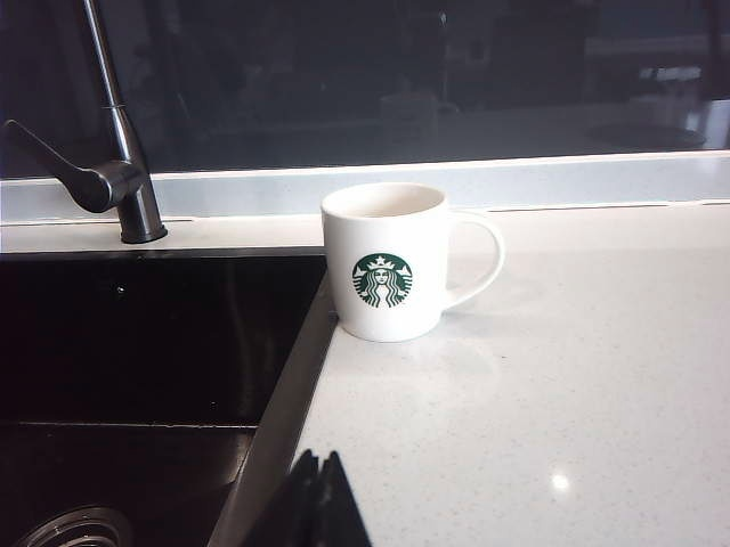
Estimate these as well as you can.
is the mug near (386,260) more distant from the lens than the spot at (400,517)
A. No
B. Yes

B

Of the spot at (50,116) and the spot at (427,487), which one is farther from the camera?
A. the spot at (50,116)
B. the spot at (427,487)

A

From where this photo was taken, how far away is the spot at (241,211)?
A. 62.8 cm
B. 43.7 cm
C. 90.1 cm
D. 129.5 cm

A

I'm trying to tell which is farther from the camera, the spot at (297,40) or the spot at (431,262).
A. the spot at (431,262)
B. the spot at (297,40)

B

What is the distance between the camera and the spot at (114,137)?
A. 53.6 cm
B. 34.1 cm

A

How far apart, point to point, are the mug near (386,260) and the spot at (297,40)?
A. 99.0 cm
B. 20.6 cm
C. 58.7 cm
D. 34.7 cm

D

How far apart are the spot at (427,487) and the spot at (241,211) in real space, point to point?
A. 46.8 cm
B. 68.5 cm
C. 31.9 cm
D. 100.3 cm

A

